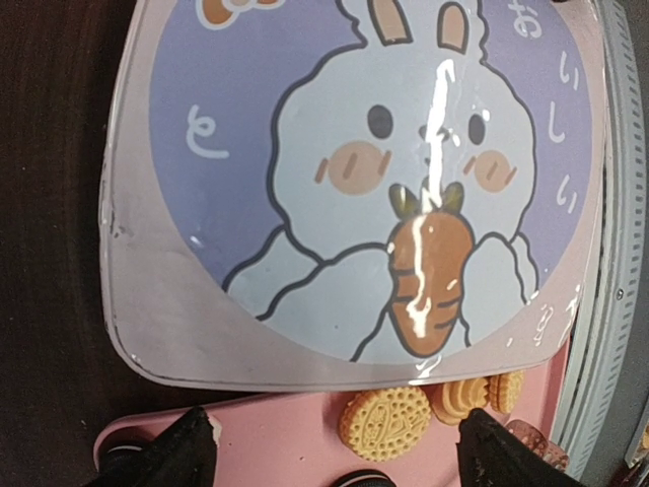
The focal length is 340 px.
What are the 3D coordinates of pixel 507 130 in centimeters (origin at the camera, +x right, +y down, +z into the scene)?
(5.7, -4.0, 9.7)

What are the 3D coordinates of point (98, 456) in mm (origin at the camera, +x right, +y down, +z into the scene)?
(-115, 100, 120)

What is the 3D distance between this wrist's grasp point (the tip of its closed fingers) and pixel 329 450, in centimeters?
9.6

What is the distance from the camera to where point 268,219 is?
0.280ft

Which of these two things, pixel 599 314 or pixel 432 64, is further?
pixel 599 314

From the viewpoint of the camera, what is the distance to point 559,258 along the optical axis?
115 millimetres

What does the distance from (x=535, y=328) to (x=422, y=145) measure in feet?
0.290

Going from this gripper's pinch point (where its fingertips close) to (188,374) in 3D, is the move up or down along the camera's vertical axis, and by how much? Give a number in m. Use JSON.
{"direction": "up", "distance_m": 0.019}

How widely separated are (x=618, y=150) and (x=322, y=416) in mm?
297

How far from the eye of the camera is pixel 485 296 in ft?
0.352

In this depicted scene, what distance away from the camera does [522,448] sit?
0.065 metres

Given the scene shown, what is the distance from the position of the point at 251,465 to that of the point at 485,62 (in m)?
0.211

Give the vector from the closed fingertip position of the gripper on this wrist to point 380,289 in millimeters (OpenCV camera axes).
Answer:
(12, -43, 3)

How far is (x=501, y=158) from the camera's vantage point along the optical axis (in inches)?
3.86

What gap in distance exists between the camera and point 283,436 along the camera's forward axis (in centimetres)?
16.1

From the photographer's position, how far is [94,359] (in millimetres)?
132

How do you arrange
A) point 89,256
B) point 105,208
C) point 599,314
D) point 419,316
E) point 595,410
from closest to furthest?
point 105,208
point 419,316
point 89,256
point 599,314
point 595,410

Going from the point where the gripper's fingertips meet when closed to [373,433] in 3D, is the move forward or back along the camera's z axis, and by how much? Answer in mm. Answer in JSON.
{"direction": "forward", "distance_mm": 62}

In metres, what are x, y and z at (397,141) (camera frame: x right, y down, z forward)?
(0.017, -0.030, 0.088)

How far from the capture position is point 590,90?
4.19 inches

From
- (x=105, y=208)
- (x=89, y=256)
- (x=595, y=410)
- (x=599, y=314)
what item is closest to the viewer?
(x=105, y=208)

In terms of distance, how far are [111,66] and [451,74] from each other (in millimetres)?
140

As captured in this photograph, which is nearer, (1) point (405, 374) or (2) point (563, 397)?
(1) point (405, 374)

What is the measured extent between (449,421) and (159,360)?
0.155 m

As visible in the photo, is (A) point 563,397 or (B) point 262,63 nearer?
(B) point 262,63

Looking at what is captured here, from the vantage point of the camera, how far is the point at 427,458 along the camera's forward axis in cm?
19.3

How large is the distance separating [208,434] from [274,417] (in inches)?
2.86
